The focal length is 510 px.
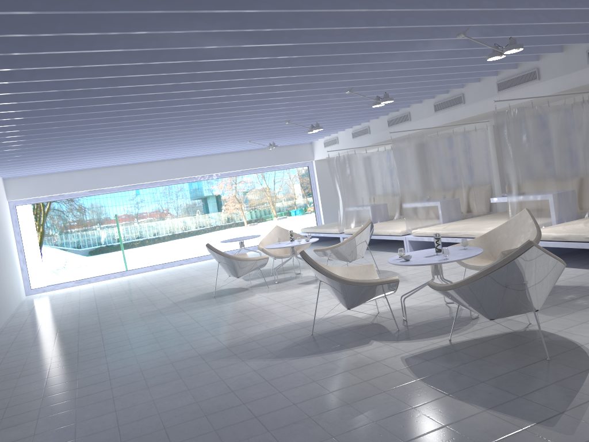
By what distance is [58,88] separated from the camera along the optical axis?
4.39m

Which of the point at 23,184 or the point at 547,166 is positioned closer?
the point at 547,166

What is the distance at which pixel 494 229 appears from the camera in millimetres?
5358

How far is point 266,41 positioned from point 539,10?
2602 mm

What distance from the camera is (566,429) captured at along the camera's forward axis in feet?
7.74

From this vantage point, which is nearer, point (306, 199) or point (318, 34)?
point (318, 34)

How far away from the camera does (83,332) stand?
6.16 meters

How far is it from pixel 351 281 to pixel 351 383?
1013mm

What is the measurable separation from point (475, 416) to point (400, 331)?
1.64 m

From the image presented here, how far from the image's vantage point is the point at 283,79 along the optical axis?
18.3ft

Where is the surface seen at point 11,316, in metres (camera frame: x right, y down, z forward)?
(-4.57, 1.54, 8.22)

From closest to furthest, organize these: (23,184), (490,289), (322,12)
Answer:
(490,289) < (322,12) < (23,184)

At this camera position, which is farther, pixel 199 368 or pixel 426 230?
pixel 426 230

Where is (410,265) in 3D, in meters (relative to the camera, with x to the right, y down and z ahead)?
(0.97, 0.37, 4.23)

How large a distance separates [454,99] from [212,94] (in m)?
4.23

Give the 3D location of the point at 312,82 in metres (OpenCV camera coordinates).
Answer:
(0.20, -1.55, 5.70)

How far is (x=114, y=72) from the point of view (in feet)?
13.9

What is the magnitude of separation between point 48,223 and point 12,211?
1762 mm

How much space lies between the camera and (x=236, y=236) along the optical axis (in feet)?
46.2

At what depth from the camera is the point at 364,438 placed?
101 inches

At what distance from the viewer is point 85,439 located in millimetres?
3068

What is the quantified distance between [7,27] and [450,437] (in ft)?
10.9

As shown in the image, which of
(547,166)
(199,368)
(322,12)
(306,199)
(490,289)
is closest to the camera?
(490,289)
